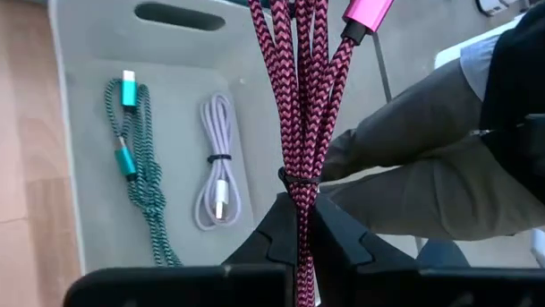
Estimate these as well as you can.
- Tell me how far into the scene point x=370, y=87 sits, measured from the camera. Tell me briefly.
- Point x=370, y=87 sits about 74.6 inches away.
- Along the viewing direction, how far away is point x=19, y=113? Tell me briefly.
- The depth is 6.9 inches.
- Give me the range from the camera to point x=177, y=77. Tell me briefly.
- Close to 9.1 inches.
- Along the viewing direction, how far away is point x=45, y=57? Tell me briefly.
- Depth: 7.4 inches.
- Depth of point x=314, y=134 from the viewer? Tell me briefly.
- About 3.6 inches.
